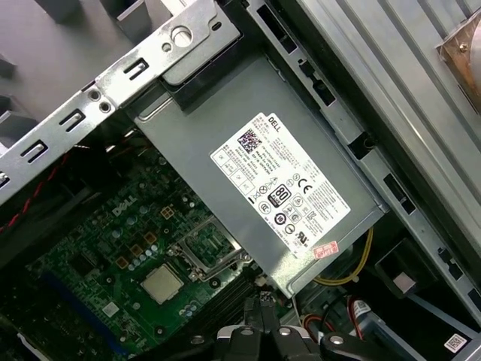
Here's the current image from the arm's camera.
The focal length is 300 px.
A scan reads the image's pixels row by row starting from the top. Which does it reach first, the power supply or the cpu?
Answer: the power supply
Suppose a life-size photo of the power supply is scaled to the real-world size of the cpu. Does it get reduced?
Answer: yes
Which side, right or left, should the arm veer to deliberately nudge the cpu?
Answer: left
From the camera's view, which side of the power supply should I push, left or right, to slide it toward the cpu?
Answer: right
If the arm's fingers were set just wide enough for the cpu, would they be too wide for the power supply?
Answer: no
